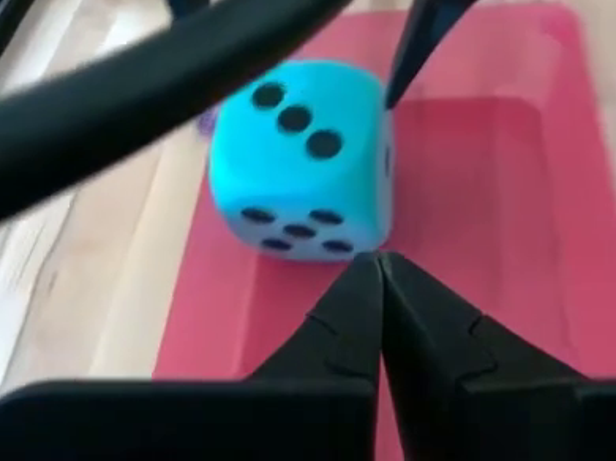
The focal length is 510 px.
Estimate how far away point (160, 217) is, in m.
0.322
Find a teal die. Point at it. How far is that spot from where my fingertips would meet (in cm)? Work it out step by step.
Where the fingertips would meet: at (380, 270), depth ≈ 11.0 cm
Teal die: at (302, 134), depth ≈ 23.4 cm
Ahead = object depth − fingertip depth = 23.4 − 11.0 = 12.4 cm
Right of the fingertips ≈ -2.4 cm
Down from the fingertips ≈ -4.0 cm
Total distance = √(ahead² + right² + down²) = √(12.4² + (-2.4)² + (-4.0)²) = 13.2 cm
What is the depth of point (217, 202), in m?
0.240
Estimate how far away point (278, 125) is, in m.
0.238
